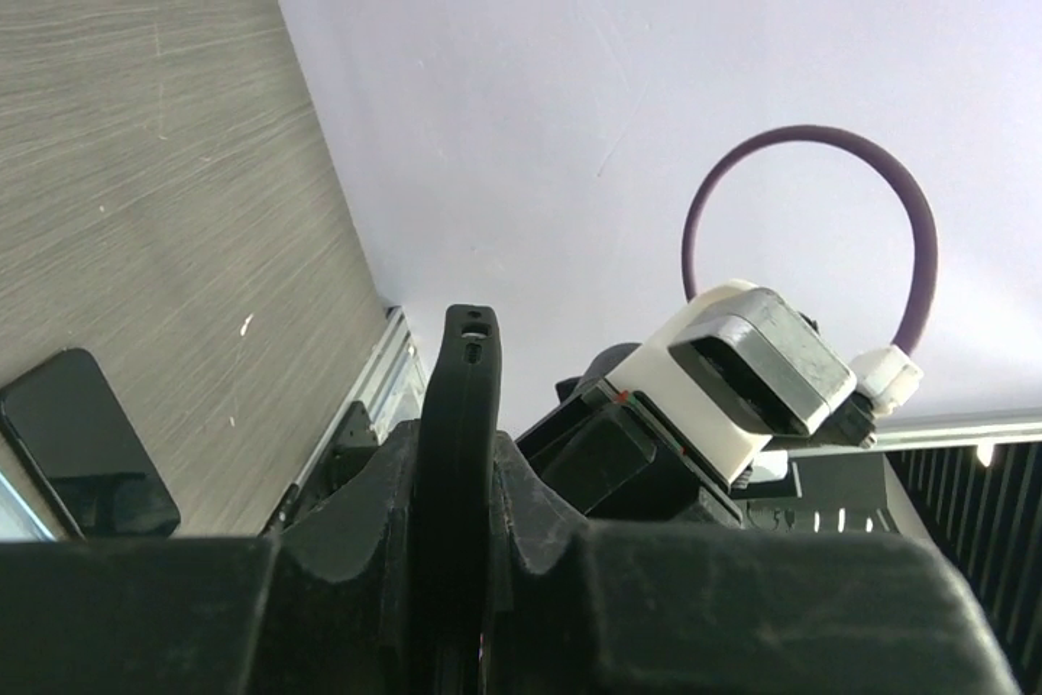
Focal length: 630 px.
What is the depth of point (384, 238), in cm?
83.5
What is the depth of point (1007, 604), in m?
2.356
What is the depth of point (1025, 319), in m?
0.752
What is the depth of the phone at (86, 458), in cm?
39.7
